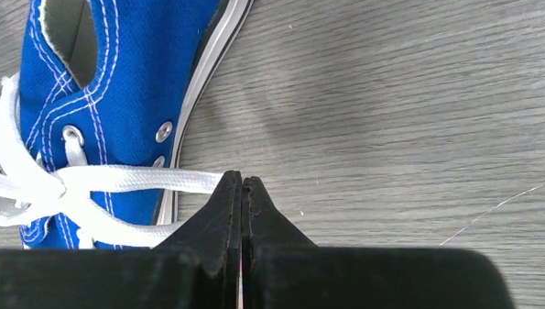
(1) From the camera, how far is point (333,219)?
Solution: About 7.2 inches
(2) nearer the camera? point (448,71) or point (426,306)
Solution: Point (426,306)
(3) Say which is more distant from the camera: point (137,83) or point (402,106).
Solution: Point (402,106)
